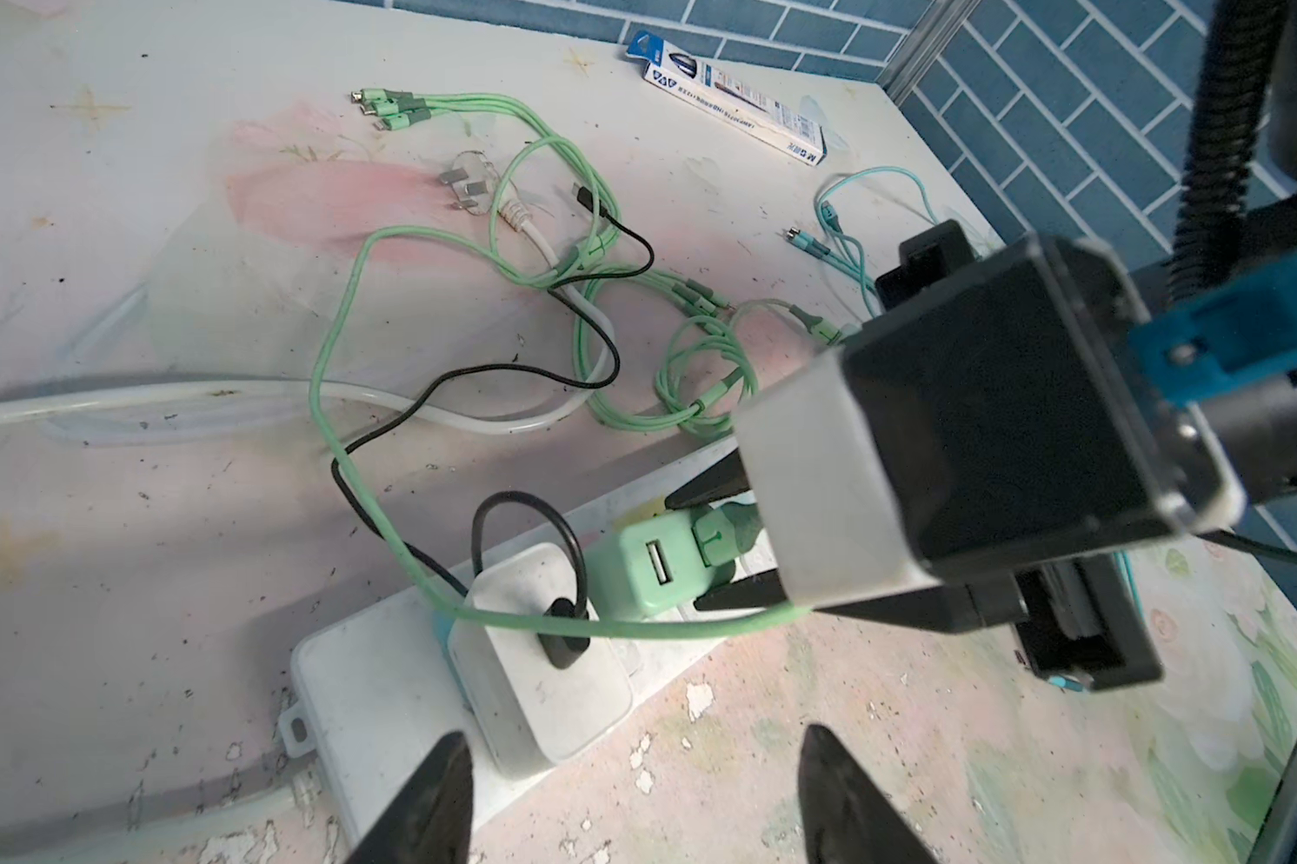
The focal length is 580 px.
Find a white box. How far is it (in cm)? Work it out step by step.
Pixel: (674, 71)
Edges: (628, 46), (825, 149)
Size in pixels = √((825 - 628)² + (149 - 46)²) = 222 px
Real size ≈ 20.3 cm
Distance from the camera = focal length × real size / size in pixels = 580 × 20.3 / 222 = 53.0 cm
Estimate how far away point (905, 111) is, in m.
0.800
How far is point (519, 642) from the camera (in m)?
0.164
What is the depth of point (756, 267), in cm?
45.2
